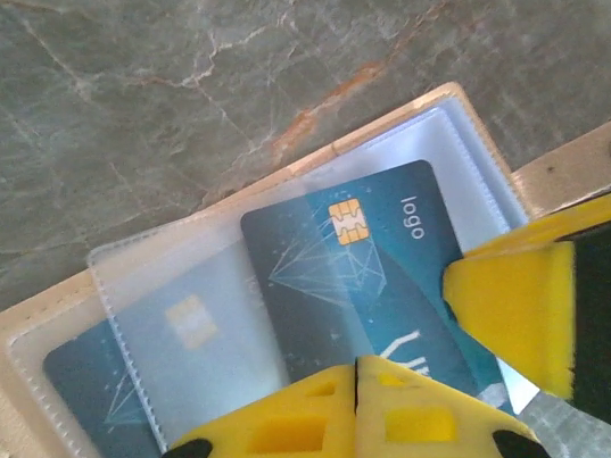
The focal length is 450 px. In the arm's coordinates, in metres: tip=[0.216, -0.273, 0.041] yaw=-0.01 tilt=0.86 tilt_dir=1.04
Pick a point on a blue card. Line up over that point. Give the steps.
Blue card: at (362, 249)
Where the gripper would land: (309, 373)
Error right in the image ~ 0.008 m
Error up in the image ~ 0.032 m
Image right, in the arm's axes = (cos(yaw), sin(yaw)) = (cos(-0.01), sin(-0.01)) = (1.000, -0.010)
Image up, in the arm's axes = (-sin(yaw), cos(yaw)) = (0.010, 1.000)
Move = error right * image right + error up * image up = 0.008 * (1.000, -0.010) + 0.032 * (0.010, 1.000) = (0.008, 0.032) m
New position = tip + move = (0.216, -0.273) + (0.008, 0.032) = (0.224, -0.241) m
Distance to move = sqrt(0.008**2 + 0.032**2) = 0.033 m
Lined up before moving (within 0.02 m)? 0.033 >= 0.02, so no
